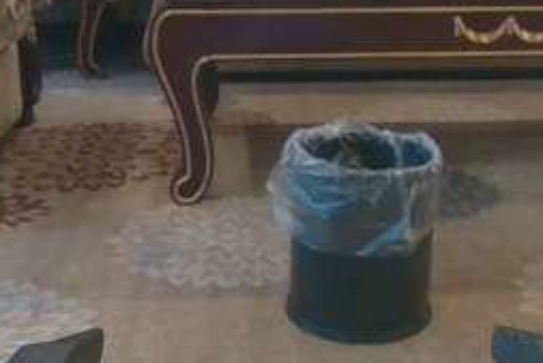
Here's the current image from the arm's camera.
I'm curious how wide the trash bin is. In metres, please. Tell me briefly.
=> Measured across, the trash bin comes to 0.205m.
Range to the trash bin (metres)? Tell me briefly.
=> The camera sees the trash bin at a depth of 1.176m.
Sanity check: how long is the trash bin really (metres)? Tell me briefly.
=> The longest visible dimension of the trash bin is 0.336m.
